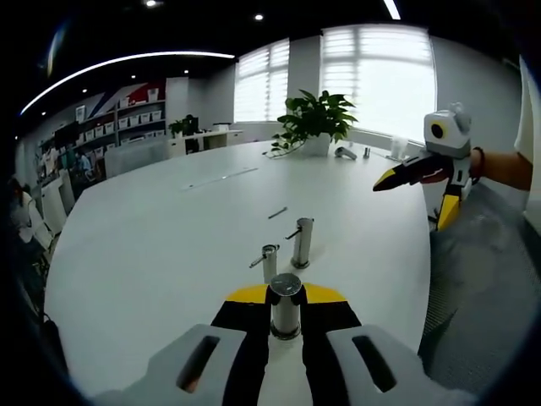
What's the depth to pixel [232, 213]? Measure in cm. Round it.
Around 34 centimeters.
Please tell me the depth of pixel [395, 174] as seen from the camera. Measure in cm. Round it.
Somewhere near 24 centimeters.
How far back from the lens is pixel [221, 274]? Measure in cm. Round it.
Its depth is about 21 centimeters.
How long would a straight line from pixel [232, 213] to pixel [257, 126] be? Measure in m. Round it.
They're about 3.56 meters apart.
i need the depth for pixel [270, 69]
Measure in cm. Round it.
Looks like 277 centimeters.
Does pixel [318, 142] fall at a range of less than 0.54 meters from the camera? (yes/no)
no
